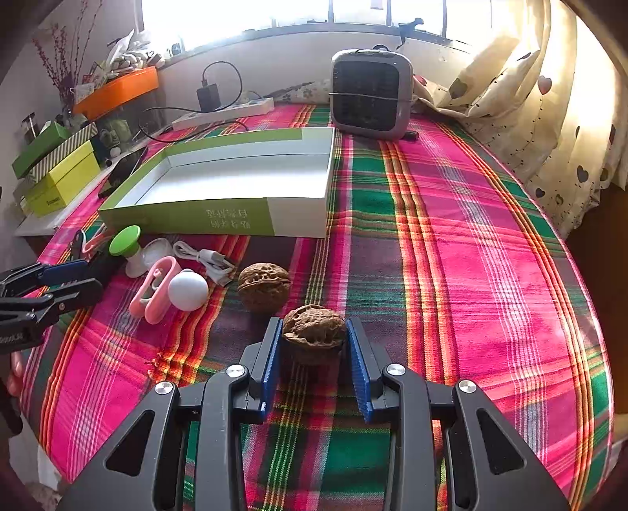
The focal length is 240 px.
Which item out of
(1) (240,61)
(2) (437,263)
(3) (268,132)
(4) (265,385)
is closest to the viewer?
(4) (265,385)

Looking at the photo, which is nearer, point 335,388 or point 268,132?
point 335,388

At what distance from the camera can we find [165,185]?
0.839ft

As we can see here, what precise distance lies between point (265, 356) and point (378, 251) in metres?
0.110

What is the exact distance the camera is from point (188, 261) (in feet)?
0.548

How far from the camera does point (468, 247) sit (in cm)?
16.2

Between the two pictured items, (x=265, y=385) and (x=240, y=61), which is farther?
(x=240, y=61)

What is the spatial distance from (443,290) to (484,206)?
0.437 feet

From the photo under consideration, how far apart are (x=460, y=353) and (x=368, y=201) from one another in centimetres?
14.2

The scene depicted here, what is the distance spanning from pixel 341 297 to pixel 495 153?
681 millimetres

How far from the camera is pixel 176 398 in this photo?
0.062m

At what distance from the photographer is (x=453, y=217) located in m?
0.186

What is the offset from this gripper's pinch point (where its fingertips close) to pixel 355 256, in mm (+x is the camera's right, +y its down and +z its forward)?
(28, -42, 33)

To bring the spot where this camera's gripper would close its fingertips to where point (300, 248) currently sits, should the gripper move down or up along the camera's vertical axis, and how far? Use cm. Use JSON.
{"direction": "up", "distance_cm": 4.7}

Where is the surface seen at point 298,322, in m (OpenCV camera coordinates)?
(-0.006, 0.027, 0.108)

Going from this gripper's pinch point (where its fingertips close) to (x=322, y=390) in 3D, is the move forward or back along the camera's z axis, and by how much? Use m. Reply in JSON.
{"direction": "back", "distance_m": 0.022}

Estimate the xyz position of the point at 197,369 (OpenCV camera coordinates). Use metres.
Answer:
(-0.064, 0.059, 0.114)

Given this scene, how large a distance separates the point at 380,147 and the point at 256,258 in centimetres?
22.8

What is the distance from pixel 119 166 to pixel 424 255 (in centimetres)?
52.6

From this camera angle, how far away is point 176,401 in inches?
2.40

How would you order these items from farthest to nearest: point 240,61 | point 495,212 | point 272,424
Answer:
point 240,61
point 495,212
point 272,424

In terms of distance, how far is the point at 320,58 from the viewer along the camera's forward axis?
0.422 metres

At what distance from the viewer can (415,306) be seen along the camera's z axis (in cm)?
13.4

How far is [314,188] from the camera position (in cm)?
21.6

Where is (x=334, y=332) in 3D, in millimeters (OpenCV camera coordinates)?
(10, 31, 104)

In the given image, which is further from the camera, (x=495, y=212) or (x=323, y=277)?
(x=495, y=212)

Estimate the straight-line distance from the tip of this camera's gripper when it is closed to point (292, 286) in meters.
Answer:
0.033
